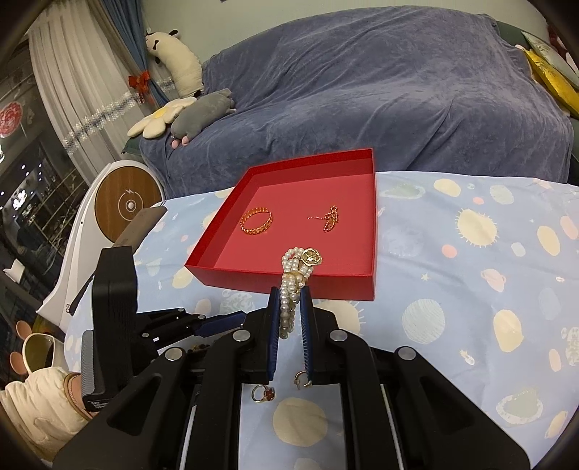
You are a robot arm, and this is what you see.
Distance of the spot at pixel x=354, y=273 from the lens? No need to be exact.
=> The spot at pixel x=354, y=273 appears at a camera distance of 24cm.
Find the depth of the gold flower charm at x=312, y=257. No need to be exact.
=> Along the camera's viewing axis, the gold flower charm at x=312, y=257 is 14cm out.
Tell me how far into the scene the grey plush toy at x=203, y=112 sits, measured from the camera. No need to be exact.
=> In this image, the depth of the grey plush toy at x=203, y=112 is roughly 105cm.
Find the distance between the red clover at x=263, y=393 and the camera. No need to be exact.
=> The z-distance from the camera to the red clover at x=263, y=393 is 18cm.
Can you see whether the spot at pixel x=446, y=189 or the spot at pixel x=216, y=115 is farther from the camera?
=> In terms of distance to the camera, between the spot at pixel x=446, y=189 and the spot at pixel x=216, y=115 the larger belongs to the spot at pixel x=216, y=115.
depth from camera for the spot at pixel x=183, y=79
No need to be exact.
=> From the lens, the spot at pixel x=183, y=79 is about 134cm away.
